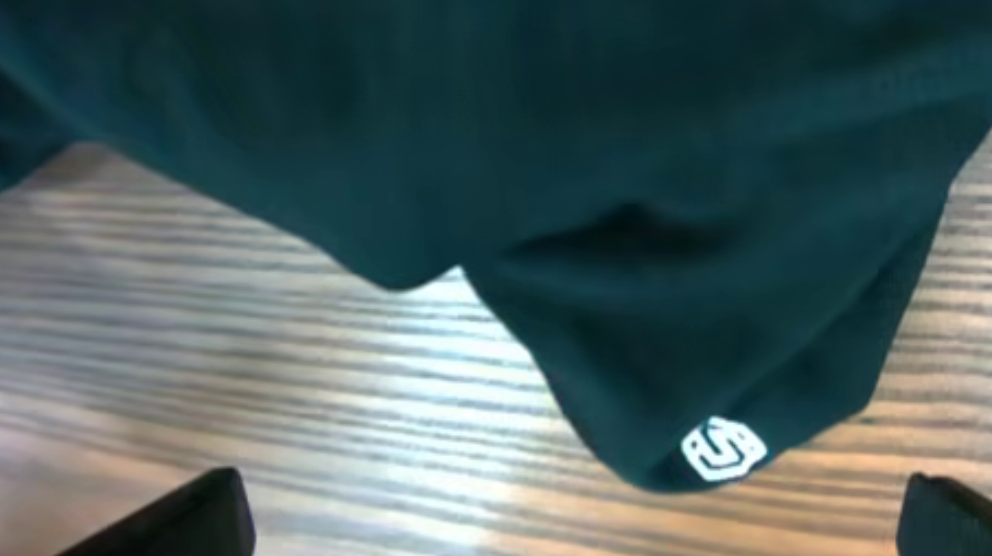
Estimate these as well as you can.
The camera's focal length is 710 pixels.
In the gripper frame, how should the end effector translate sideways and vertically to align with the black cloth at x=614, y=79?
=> 0.004 metres to the right / 0.044 metres up
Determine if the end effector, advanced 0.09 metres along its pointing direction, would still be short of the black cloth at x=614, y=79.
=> no
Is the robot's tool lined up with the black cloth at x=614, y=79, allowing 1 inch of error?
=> no
